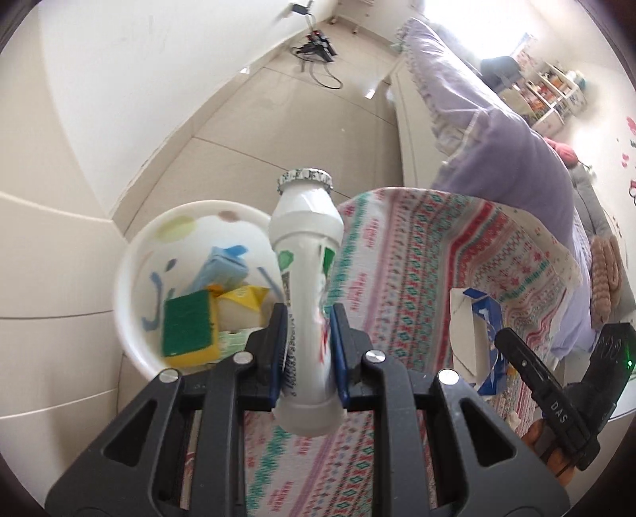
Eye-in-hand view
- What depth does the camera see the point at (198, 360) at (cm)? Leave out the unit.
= 19.9
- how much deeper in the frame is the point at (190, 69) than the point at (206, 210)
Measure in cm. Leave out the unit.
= 17.3
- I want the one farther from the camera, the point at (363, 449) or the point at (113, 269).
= point at (113, 269)
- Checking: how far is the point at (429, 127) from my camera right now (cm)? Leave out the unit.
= 63.7
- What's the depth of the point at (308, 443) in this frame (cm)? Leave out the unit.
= 15.6
